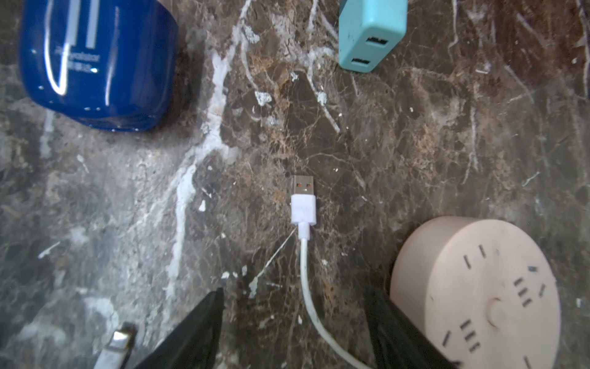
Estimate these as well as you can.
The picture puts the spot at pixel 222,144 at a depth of 12.3cm.
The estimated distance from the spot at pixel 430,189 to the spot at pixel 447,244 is 4.7cm.
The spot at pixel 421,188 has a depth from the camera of 15.0cm.
